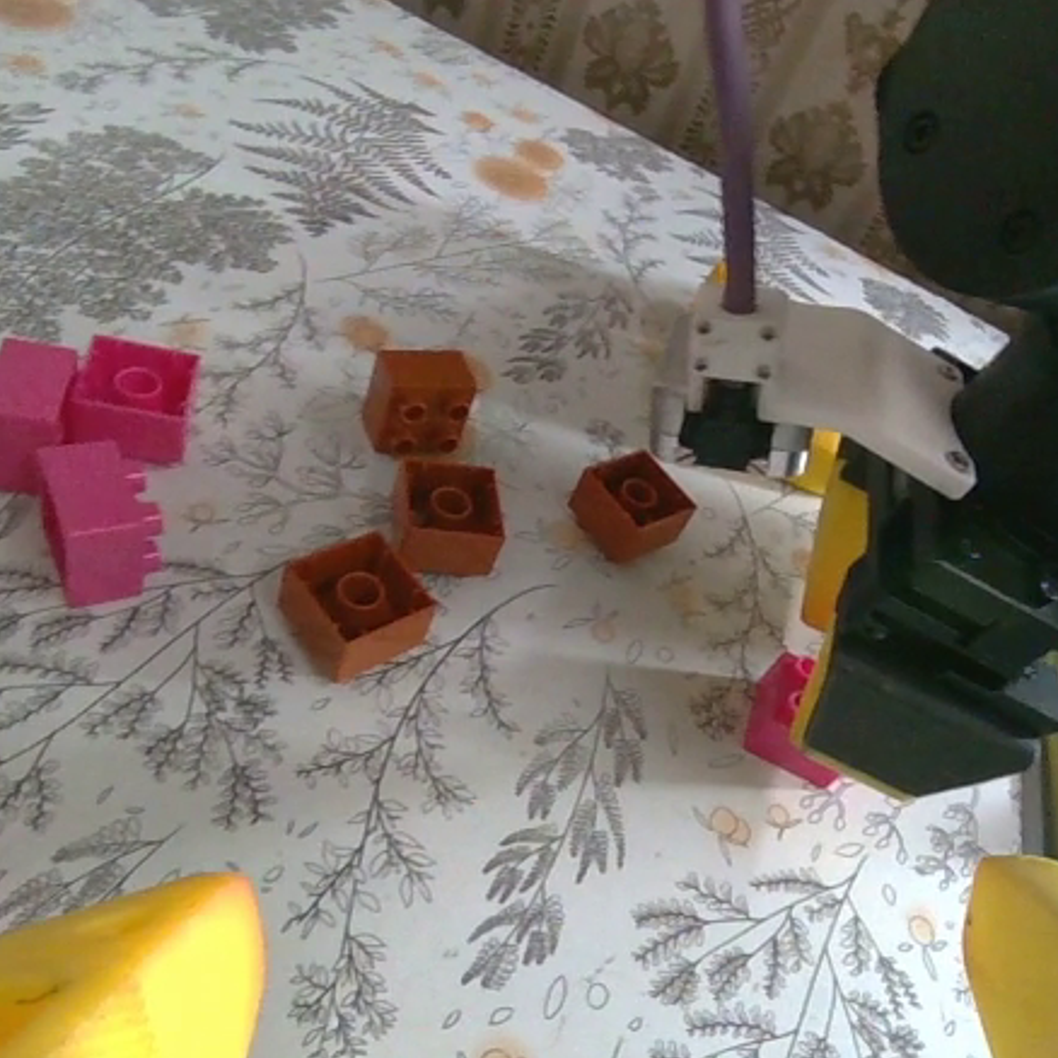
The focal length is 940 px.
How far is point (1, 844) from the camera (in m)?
0.212
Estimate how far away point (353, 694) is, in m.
0.269
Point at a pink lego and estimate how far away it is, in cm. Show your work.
Location: (100, 530)
Edges: (88, 443), (117, 598)
Size in pixels = √((117 − 88)² + (598 − 443)²) = 158 px
Actual size ≈ 4.2 cm
Depth = focal length × actual size / size in pixels = 940 × 4.2 / 158 = 25.0 cm
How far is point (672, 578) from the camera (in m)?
0.346
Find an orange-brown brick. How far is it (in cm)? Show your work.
Location: (423, 392)
Edges: (365, 404), (472, 404)
Size in pixels = 472 − 365 = 107 px
Actual size ≈ 3.7 cm
Depth = focal length × actual size / size in pixels = 940 × 3.7 / 107 = 32.5 cm
